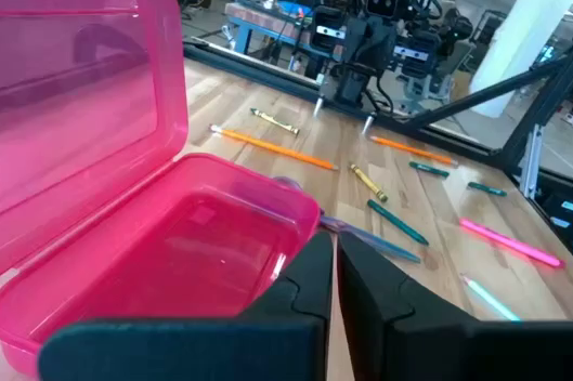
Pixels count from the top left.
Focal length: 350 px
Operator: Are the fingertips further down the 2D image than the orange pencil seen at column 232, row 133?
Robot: yes
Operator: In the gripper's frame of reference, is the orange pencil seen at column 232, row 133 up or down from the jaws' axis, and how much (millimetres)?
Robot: 39 mm down
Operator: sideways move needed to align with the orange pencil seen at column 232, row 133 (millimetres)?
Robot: 115 mm left
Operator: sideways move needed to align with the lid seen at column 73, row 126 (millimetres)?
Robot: 171 mm left
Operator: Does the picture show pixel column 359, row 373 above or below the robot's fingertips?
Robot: below
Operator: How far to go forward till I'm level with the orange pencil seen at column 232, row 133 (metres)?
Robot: about 0.396 m
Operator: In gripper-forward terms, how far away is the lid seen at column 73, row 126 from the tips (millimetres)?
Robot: about 143 mm
